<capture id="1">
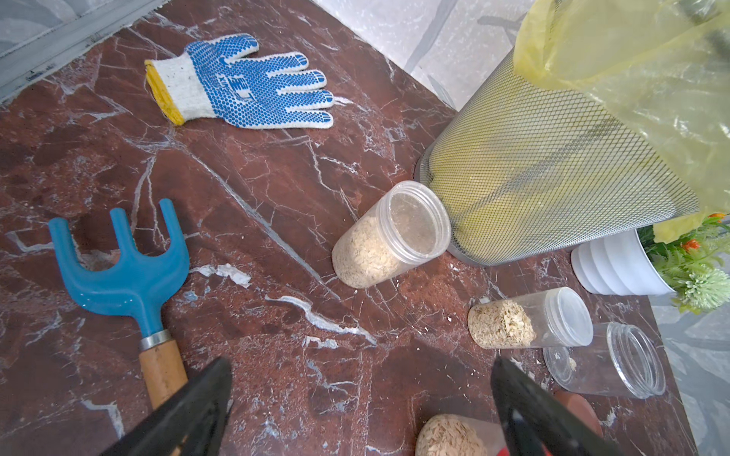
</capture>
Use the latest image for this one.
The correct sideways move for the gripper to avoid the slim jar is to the left.
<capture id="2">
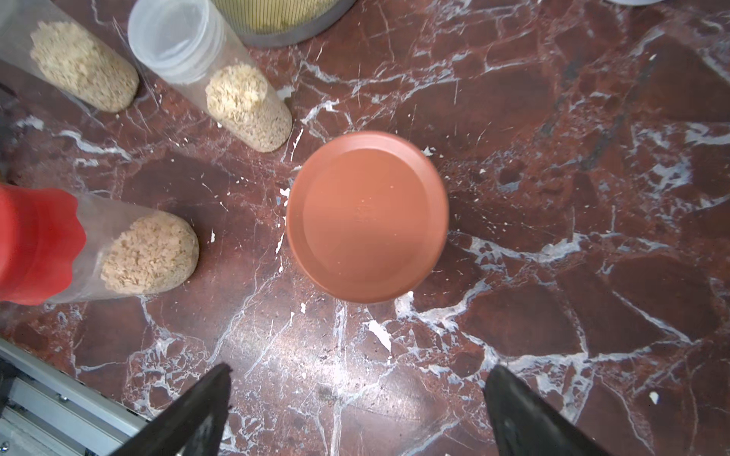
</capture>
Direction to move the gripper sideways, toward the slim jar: left.
